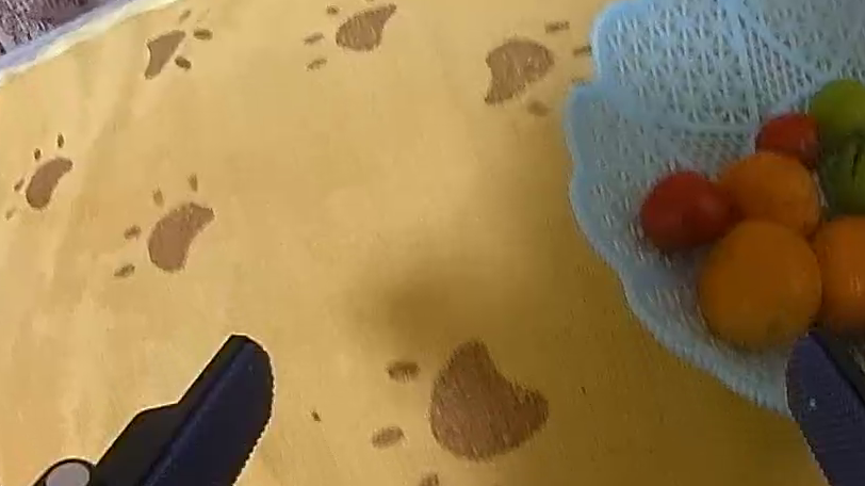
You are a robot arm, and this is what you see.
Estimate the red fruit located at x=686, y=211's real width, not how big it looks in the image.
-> 2.9 centimetres
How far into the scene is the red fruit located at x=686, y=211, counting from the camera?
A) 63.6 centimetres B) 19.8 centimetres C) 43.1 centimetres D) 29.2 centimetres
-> B
